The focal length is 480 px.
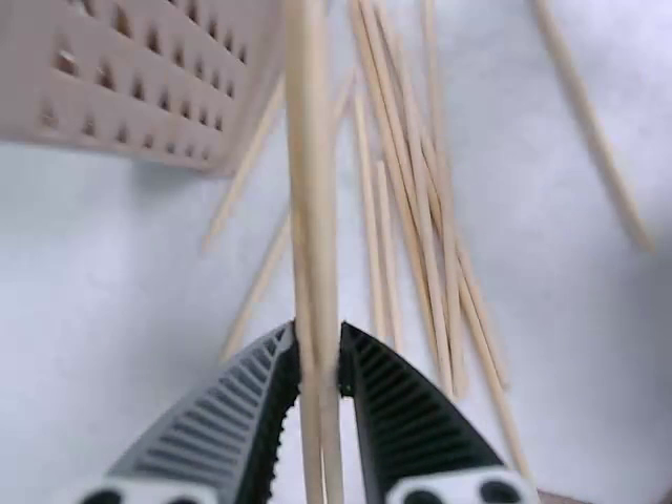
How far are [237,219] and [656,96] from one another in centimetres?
19.8

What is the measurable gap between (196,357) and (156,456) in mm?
183

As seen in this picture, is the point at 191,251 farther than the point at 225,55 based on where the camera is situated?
Yes

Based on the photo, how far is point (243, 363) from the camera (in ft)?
0.370

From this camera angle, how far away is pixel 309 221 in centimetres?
12.1

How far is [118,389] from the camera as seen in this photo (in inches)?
10.81

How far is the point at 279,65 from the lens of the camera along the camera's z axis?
0.225 m

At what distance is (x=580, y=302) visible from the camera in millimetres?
227

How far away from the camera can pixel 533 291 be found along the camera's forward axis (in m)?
0.229

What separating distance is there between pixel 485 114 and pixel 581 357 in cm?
12.4

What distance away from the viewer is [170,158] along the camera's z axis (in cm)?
18.9

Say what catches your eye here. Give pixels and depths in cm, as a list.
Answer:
- sticks (313,189): 11.8 cm
- basket (127,74): 14.5 cm

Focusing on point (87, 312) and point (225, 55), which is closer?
point (225, 55)

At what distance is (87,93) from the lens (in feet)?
0.441

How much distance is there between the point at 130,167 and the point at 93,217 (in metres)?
0.036

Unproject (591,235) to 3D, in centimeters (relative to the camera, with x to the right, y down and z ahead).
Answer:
(12.2, -0.5, 22.1)

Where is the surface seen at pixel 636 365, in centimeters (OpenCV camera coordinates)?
(14.8, 5.6, 22.7)
